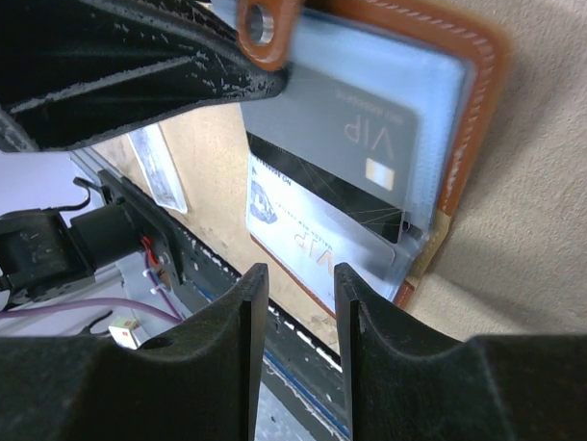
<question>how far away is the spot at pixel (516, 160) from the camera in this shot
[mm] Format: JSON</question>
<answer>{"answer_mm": 102}</answer>
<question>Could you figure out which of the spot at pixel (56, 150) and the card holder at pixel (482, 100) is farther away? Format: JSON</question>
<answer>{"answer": "spot at pixel (56, 150)"}</answer>
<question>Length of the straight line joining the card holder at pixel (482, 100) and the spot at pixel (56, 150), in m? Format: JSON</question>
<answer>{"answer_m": 0.118}</answer>
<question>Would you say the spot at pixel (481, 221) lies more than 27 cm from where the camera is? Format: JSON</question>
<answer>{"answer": false}</answer>
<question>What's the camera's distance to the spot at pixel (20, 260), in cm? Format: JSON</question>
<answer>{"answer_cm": 34.6}</answer>
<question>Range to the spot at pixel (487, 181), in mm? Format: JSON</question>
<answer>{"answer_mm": 111}</answer>
